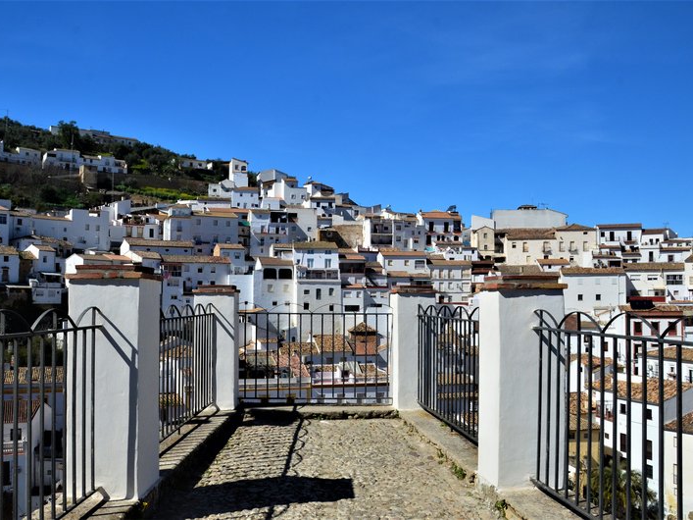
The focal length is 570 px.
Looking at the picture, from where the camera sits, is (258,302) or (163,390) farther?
(258,302)

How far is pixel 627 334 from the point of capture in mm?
3585

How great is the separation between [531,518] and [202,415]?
471cm

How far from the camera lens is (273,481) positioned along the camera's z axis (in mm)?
5419

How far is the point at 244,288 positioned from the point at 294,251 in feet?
20.0

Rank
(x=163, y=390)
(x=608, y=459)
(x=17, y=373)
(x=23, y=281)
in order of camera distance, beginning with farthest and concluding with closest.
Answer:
1. (x=23, y=281)
2. (x=608, y=459)
3. (x=163, y=390)
4. (x=17, y=373)

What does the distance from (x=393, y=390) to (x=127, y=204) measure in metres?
73.7

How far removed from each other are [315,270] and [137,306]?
5012 cm

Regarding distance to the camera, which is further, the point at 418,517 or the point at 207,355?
the point at 207,355

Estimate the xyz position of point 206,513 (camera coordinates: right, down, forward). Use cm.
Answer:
(-115, 207, 465)

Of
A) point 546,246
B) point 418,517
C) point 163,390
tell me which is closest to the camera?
point 418,517

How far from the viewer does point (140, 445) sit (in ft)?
14.0

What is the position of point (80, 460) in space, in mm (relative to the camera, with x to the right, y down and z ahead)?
(-1968, 1485, 4189)

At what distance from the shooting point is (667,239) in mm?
71949

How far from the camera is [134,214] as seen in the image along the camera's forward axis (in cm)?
7524

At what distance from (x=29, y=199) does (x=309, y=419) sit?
3174 inches

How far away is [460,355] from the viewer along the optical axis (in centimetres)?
652

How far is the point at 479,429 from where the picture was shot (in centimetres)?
500

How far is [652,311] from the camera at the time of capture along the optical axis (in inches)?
180

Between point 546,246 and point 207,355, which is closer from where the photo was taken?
point 207,355

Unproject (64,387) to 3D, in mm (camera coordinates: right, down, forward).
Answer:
(-1907, 858, 3818)

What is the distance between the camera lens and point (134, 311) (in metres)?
4.20

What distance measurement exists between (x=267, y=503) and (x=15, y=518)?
2071mm
